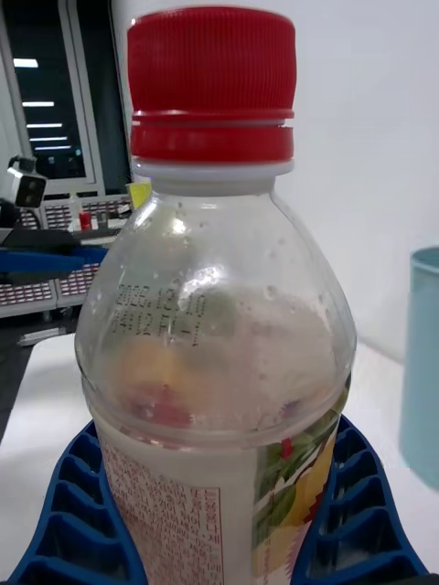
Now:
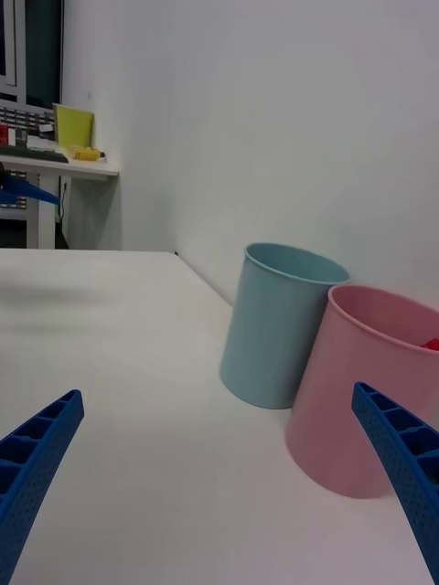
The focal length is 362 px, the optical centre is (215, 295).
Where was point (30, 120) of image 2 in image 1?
[110, 207]
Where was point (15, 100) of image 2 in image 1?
[96, 194]
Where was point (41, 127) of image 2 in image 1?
[119, 209]
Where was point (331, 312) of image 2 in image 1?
out of view
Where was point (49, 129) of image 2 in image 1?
[126, 209]
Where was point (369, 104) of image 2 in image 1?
out of view
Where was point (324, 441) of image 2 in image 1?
out of view
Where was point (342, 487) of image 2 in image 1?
out of view
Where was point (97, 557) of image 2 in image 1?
out of view
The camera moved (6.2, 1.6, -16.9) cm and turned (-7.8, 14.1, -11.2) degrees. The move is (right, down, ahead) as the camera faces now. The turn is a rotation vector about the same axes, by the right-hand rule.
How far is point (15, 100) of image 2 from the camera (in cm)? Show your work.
In image 1: (96, 194)
Lens distortion: too large to triangulate
Estimated depth ≈ 311.3 cm
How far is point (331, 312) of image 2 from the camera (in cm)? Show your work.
In image 1: out of view, so can't triangulate
Estimated depth ≈ 41.6 cm
